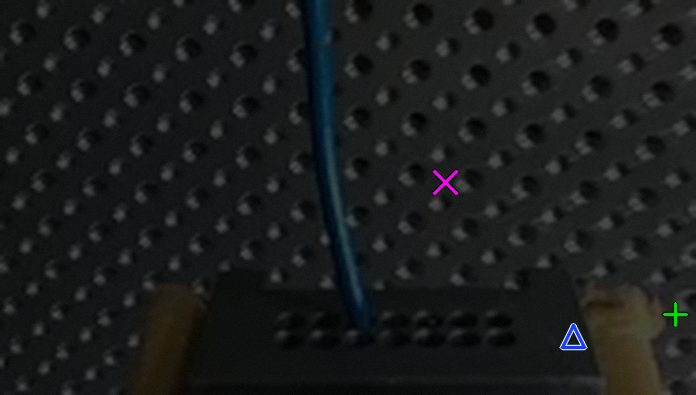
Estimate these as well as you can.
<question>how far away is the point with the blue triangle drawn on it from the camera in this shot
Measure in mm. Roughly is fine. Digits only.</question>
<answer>117</answer>
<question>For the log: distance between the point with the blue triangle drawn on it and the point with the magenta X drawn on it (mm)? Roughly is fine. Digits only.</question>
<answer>281</answer>
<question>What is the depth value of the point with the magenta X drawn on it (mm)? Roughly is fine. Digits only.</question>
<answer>398</answer>
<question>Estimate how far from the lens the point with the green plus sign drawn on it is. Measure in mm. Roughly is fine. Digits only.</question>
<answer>406</answer>
